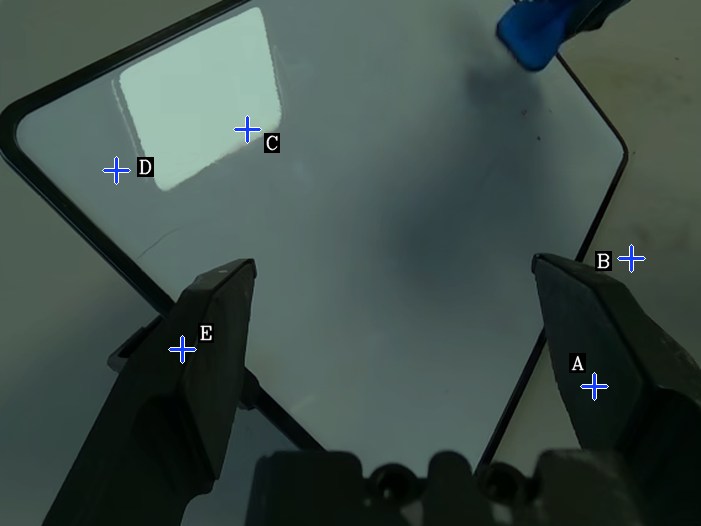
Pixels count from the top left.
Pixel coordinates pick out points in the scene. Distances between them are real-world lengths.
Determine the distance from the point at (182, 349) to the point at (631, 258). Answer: 25 centimeters
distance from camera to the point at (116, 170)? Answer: 16 centimeters from the camera.
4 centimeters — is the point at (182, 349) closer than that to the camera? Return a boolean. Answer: false
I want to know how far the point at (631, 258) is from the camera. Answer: Around 26 centimeters.
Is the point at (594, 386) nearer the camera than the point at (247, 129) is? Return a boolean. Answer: true
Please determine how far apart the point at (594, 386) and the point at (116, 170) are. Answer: Approximately 15 centimeters.
